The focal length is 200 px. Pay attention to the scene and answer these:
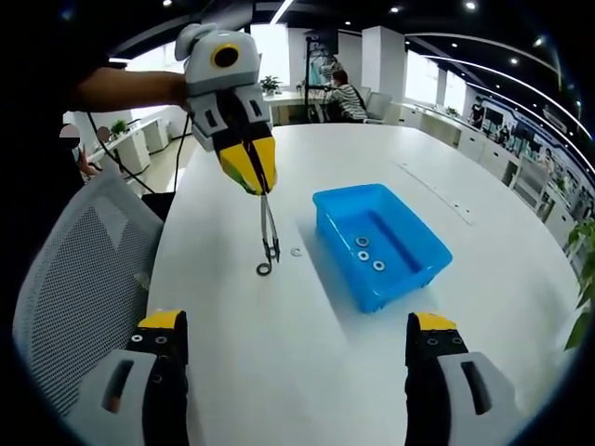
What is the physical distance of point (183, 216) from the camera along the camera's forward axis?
0.32 metres

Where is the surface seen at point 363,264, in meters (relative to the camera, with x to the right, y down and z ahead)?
(0.082, 0.047, 0.236)

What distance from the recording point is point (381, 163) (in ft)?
1.56

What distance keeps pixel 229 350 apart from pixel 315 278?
128mm

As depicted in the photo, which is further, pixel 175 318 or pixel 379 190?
pixel 379 190

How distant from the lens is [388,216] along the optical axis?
281 mm

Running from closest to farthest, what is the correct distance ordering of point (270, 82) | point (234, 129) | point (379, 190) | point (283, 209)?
point (234, 129) → point (379, 190) → point (283, 209) → point (270, 82)

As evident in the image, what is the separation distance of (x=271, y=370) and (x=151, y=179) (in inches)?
116.33

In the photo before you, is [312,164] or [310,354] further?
[312,164]

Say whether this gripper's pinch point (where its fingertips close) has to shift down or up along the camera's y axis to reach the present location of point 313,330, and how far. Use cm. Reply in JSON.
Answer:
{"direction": "down", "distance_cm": 4.3}

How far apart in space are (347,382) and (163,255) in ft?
0.96

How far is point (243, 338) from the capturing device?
170 mm

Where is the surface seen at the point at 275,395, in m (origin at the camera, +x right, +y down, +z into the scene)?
(-0.021, 0.151, 0.128)

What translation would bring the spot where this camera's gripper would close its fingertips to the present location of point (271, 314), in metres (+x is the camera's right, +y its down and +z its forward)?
(-0.032, 0.031, 0.067)

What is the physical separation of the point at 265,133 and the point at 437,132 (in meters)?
3.39

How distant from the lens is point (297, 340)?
17.1 cm

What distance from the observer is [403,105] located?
8.406 ft

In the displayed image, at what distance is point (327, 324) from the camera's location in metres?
0.18

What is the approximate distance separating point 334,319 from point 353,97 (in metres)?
2.40

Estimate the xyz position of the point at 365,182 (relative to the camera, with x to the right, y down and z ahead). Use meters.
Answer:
(0.144, -0.095, 0.396)

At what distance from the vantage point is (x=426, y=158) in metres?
0.55

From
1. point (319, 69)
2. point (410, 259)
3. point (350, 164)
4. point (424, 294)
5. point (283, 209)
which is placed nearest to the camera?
point (424, 294)

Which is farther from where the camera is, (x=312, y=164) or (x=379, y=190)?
(x=312, y=164)

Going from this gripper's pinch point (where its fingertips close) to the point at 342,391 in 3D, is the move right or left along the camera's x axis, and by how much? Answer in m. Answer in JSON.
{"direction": "right", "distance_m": 0.036}

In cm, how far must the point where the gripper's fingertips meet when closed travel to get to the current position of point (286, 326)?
7.1

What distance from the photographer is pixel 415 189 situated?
384mm

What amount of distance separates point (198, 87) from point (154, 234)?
26.2 centimetres
